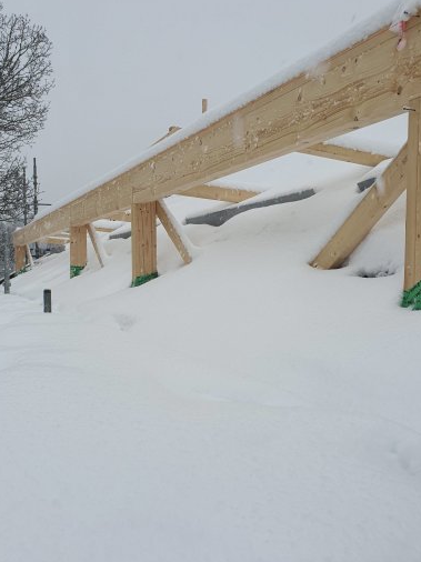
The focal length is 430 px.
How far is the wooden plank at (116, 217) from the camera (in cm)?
599.6
